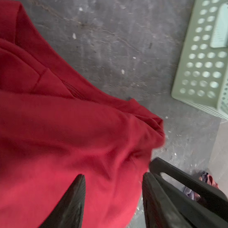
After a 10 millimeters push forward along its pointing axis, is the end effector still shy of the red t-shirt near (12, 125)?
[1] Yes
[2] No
1
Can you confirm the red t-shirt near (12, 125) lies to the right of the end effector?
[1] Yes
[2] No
2
